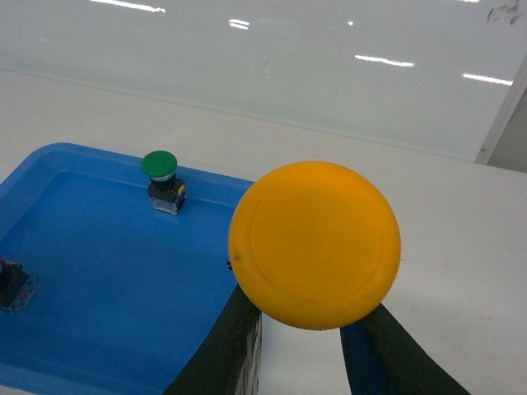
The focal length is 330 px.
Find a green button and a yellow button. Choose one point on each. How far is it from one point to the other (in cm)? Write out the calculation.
Green button: at (160, 164), depth: about 34.7 cm
Yellow button: at (315, 239), depth: about 6.9 cm
Gap across the image: about 13.5 cm
Depth gap = 34.7 - 6.9 = 27.8 cm
Total distance = sqrt(gap across the image^2 + depth gap^2) = sqrt(13.5^2 + 27.8^2) = 30.9 cm
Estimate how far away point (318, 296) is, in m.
0.065
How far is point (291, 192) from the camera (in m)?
0.073
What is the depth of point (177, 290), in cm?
34.2
